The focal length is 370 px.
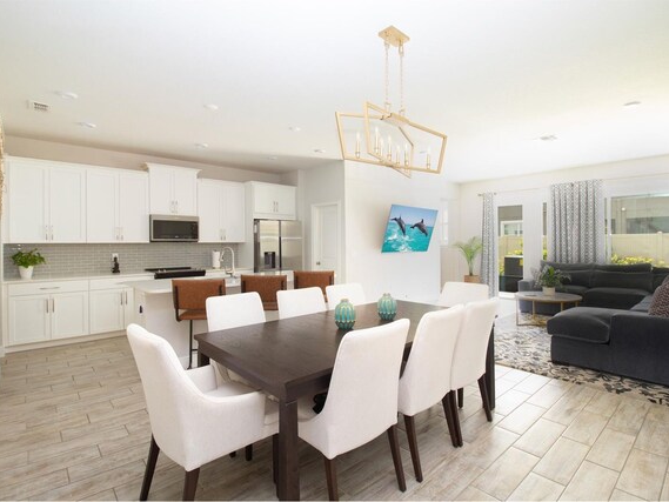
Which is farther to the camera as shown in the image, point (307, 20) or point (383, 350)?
point (307, 20)

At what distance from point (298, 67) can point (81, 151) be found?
4.06 m

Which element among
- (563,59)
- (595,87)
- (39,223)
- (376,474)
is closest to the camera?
(376,474)

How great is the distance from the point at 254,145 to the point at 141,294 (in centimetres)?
252

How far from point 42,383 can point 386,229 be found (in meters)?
5.06

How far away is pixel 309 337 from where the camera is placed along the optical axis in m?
2.27

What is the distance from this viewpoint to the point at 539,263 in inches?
290

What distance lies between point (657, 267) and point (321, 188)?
5684 mm

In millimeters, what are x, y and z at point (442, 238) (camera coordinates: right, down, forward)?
(2541, -304, 8645)

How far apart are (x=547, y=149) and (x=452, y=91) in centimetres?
304

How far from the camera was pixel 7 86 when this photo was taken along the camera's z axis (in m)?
3.24

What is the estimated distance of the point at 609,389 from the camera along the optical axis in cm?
318

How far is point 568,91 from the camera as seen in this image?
3.37 metres

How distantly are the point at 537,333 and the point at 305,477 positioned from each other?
4.26 meters

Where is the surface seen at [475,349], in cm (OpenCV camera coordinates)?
(95, 66, 247)

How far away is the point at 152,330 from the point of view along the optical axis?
375cm

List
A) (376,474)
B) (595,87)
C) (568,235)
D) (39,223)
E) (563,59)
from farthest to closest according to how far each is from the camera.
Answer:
(568,235) → (39,223) → (595,87) → (563,59) → (376,474)

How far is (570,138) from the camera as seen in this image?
489 centimetres

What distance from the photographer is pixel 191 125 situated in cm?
429

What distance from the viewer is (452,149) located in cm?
547

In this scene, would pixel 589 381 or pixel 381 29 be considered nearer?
pixel 381 29

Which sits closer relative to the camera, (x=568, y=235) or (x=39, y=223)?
(x=39, y=223)

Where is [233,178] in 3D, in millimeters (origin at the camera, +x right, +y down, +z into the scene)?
(-1839, -1324, 6686)
